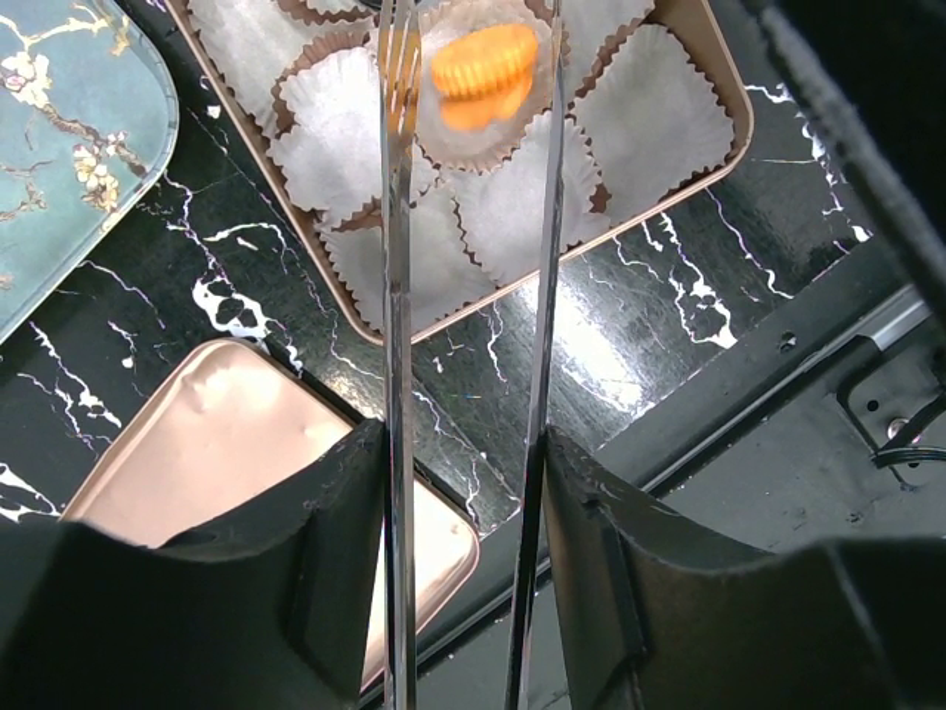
I'd like to know the width of the orange flower cookie. Roughly is fine. -> 4 cm
